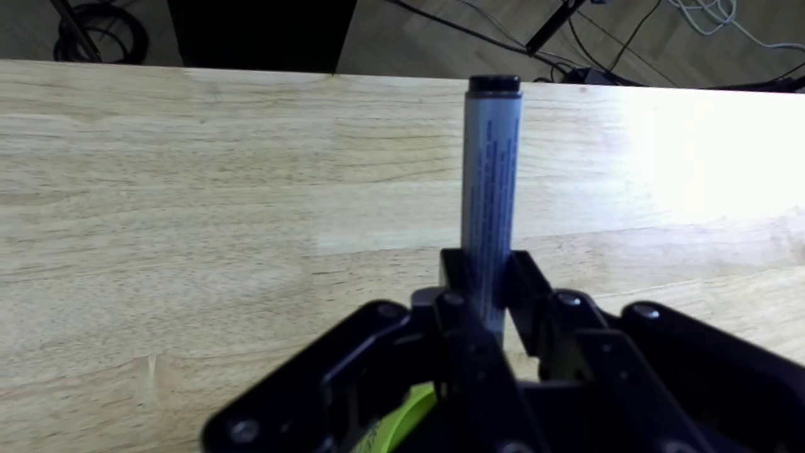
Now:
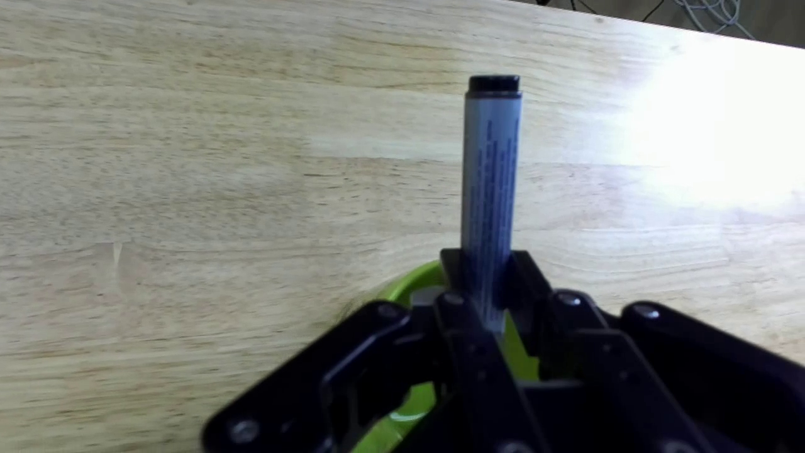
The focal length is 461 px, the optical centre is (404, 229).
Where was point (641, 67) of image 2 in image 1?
[623, 131]
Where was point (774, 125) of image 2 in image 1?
[754, 174]
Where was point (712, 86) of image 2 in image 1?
[693, 142]
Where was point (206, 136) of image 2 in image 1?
[224, 247]
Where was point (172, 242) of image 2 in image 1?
[199, 350]
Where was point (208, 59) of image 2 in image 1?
[222, 174]
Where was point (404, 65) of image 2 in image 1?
[400, 157]
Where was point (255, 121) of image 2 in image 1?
[266, 228]
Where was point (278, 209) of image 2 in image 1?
[291, 309]
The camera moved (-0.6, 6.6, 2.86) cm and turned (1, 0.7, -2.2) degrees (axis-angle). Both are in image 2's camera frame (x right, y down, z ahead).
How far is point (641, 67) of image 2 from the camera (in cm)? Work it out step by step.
Same point in image 1: (623, 131)
Lens distortion: small
With the camera's turn undone = (623, 131) rotated by (-1, -0.7, 2.2) degrees = (619, 148)
Shift in y = 148 - 67 = 81 px
Pixels from centre = 148 - 229 = -81 px
Depth = (focal length · move down - pixels from centre · move ahead) / shift = (461 · 6.6 - (-81) · 2.86) / 81 = (3042.6 - (-231.66)) / 81 = 3274.26 / 81 = 40.4 cm
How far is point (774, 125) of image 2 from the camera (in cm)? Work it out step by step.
Same point in image 1: (754, 174)
Lens distortion: small
With the camera's turn undone = (754, 174) rotated by (-1, -0.7, 2.2) degrees = (746, 196)
Shift in y = 196 - 125 = 71 px
Pixels from centre = 196 - 229 = -33 px
Depth = (focal length · move down - pixels from centre · move ahead) / shift = (461 · 6.6 - (-33) · 2.86) / 71 = (3042.6 - (-94.38)) / 71 = 3136.98 / 71 = 44.2 cm
